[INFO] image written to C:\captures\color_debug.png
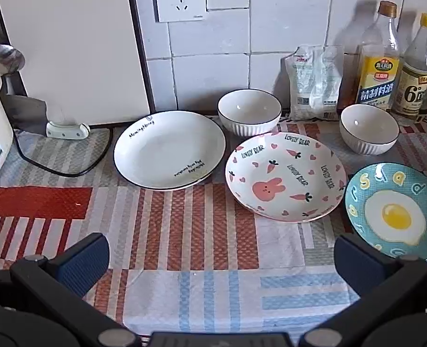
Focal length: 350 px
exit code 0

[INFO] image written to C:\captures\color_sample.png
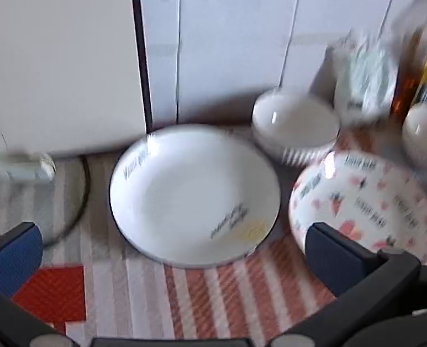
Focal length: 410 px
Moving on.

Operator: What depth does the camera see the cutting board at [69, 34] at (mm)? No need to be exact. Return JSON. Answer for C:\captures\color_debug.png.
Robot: {"answer_mm": 570}
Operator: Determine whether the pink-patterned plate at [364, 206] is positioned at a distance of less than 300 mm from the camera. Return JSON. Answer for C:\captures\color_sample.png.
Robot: {"answer": false}
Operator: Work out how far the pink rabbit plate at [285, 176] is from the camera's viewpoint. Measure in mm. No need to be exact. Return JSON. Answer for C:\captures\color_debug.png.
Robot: {"answer_mm": 595}
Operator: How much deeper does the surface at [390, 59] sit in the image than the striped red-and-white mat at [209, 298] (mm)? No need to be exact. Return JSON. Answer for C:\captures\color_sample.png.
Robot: {"answer_mm": 141}
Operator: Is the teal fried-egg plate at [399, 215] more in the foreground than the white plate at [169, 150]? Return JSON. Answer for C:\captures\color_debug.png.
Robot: {"answer": true}
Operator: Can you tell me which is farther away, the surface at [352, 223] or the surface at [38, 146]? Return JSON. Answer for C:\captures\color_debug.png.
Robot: {"answer": "surface at [38, 146]"}
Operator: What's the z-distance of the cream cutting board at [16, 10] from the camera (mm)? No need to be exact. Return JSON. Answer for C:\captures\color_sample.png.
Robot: {"answer_mm": 381}
